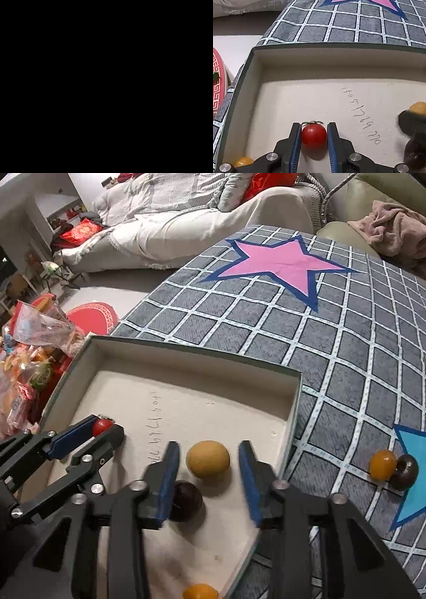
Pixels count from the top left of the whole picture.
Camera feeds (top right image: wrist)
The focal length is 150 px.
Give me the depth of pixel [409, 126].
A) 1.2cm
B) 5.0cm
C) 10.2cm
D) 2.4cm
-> C)
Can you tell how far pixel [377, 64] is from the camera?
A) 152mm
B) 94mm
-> A)
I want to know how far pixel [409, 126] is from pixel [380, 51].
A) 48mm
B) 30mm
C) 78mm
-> C)
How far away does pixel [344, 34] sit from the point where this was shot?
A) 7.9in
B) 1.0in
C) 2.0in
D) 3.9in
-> A)
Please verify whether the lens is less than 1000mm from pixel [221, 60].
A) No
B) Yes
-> B)
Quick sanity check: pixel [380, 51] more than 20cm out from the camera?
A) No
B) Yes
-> A)
